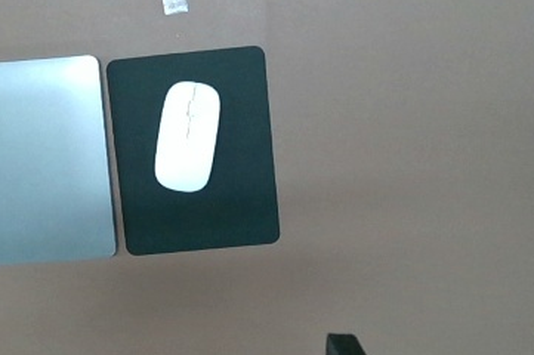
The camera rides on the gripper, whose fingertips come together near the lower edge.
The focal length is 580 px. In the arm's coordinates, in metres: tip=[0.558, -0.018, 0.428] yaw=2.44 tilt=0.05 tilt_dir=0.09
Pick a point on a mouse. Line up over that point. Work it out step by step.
Mouse: at (190, 138)
Spot straight below the gripper: (197, 141)
Gap right in the image ≈ -0.008 m
Gap up in the image ≈ 0.003 m
Image right, in the arm's axes = (cos(yaw), sin(yaw)) = (cos(2.44), sin(2.44)) = (-0.764, 0.645)
Image up, in the arm's axes = (-sin(yaw), cos(yaw)) = (-0.645, -0.764)
Move = gap right * image right + gap up * image up = -0.008 * (-0.764, 0.645) + 0.003 * (-0.645, -0.764) = (0.004, -0.007) m
New position = tip + move = (0.558, -0.018) + (0.004, -0.007) = (0.562, -0.025) m
Length of the move = sqrt(0.004^2 + (-0.007)^2) = 0.008 m
Already lined up (within 0.02 m)? 0.008 < 0.02, so yes
